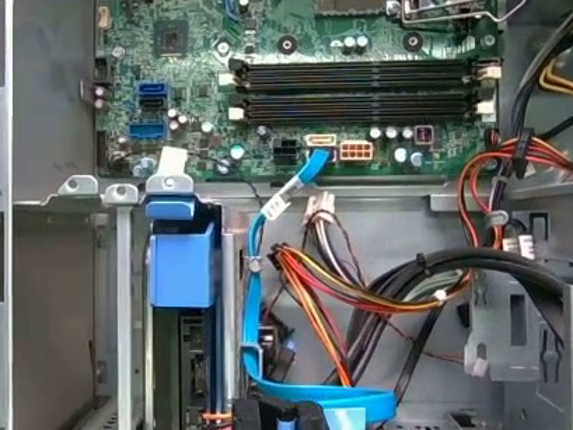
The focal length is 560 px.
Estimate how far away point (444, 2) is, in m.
0.321
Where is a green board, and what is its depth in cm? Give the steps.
Pixel: (175, 38)
Endpoints: (100, 24), (493, 24)
Apparent size = 493 − 100 = 393 px
Actual size ≈ 24.1 cm
Depth = focal length × actual size / apparent size = 560 × 24.1 / 393 = 34.3 cm
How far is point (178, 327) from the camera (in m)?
0.204
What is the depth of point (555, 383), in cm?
27.2
